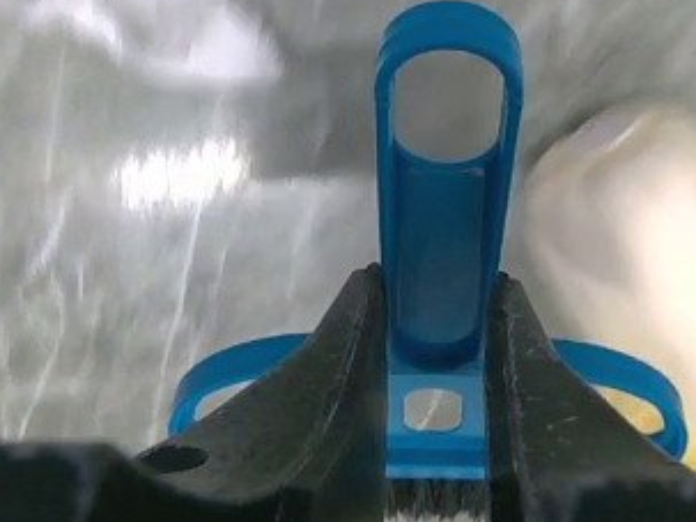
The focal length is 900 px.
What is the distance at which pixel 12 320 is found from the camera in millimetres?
342

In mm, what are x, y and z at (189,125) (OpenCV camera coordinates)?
(-53, -47, 316)

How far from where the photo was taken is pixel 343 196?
331 millimetres

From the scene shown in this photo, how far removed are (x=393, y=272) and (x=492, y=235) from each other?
0.017 metres

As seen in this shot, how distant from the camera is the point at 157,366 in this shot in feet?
1.162

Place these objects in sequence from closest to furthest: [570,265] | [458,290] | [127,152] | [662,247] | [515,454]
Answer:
[515,454] → [458,290] → [662,247] → [570,265] → [127,152]

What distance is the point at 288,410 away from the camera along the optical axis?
90mm

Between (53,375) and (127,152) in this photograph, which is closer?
(127,152)

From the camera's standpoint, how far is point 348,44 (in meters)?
0.308

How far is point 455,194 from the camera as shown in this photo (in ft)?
0.422

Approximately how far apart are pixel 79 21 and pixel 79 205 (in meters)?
0.064

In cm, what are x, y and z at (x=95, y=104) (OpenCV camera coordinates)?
(-8.3, -5.3, 31.2)

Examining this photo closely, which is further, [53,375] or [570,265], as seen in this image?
[53,375]

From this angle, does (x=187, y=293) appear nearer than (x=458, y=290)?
No

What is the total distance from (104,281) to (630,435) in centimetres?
28.0

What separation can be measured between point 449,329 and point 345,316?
0.033m

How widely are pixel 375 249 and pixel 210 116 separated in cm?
7.7

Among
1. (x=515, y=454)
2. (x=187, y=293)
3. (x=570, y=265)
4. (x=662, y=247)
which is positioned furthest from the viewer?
(x=187, y=293)

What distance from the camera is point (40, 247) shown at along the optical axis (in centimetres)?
33.1

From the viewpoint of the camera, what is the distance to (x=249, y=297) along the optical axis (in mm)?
345

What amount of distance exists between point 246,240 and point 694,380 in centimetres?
16.4

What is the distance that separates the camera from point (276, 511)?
60mm

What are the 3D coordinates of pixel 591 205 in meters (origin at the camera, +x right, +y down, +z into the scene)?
(0.076, -0.017, 0.275)
